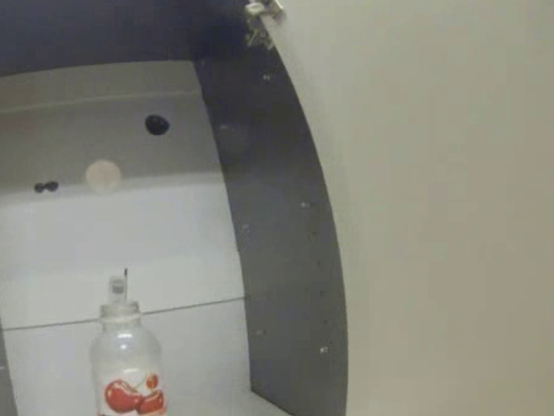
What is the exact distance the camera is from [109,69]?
55.5cm

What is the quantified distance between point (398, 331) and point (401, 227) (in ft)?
0.30

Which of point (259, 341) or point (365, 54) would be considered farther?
point (259, 341)

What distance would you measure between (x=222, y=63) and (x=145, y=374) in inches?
18.35

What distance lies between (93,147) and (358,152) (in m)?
0.39

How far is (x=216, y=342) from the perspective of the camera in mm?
575

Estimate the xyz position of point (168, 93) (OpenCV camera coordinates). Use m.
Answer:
(-0.158, -0.209, 0.594)

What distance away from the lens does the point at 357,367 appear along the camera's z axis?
345mm

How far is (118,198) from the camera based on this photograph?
53.4 cm

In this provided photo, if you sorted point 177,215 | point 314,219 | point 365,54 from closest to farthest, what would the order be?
point 365,54, point 314,219, point 177,215

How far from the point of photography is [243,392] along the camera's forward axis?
22.43 inches

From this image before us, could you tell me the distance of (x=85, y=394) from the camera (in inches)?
18.48

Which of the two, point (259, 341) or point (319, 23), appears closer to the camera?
point (319, 23)

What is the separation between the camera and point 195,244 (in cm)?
58.2

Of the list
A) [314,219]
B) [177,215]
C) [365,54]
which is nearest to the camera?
[365,54]

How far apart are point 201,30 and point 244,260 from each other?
0.39m

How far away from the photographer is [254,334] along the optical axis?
56.6 cm

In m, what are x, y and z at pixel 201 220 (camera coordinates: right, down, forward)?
(-0.115, 0.022, 0.591)

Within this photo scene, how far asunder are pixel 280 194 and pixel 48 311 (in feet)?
1.21

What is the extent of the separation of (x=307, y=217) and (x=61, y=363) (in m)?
0.41

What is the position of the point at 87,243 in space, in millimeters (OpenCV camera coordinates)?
(-266, 56, 504)

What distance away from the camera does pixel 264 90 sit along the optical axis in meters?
0.46

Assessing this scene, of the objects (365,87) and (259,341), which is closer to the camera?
(365,87)
